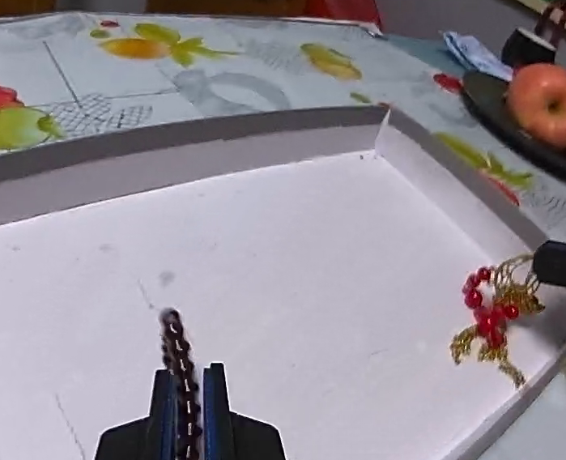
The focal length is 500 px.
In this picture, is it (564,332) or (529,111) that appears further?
(529,111)

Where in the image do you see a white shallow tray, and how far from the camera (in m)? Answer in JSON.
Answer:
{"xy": [113, 149], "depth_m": 0.220}

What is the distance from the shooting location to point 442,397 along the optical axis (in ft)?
0.659

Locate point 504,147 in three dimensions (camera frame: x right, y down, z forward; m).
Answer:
(0.223, -0.083, 0.460)

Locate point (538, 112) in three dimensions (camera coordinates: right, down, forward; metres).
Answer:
(0.248, -0.112, 0.424)

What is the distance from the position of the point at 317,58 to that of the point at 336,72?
3.0 cm

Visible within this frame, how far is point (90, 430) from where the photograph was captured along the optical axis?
144 millimetres

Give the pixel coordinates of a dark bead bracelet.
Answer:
(176, 343)

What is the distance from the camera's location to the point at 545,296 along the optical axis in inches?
10.37

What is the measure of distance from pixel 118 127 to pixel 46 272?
132 mm

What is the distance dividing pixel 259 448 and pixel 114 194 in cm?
17.3

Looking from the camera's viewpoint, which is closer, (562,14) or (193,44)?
(193,44)

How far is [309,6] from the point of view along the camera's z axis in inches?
46.20

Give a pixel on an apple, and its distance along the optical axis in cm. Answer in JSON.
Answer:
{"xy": [546, 104], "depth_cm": 42.3}

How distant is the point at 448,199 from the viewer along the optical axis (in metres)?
0.310

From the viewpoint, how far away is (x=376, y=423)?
0.596 ft

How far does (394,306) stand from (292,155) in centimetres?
11.5

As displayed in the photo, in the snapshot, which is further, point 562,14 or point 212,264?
point 562,14

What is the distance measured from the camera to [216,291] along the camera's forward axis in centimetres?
20.9

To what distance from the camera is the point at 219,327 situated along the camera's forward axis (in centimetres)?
19.5
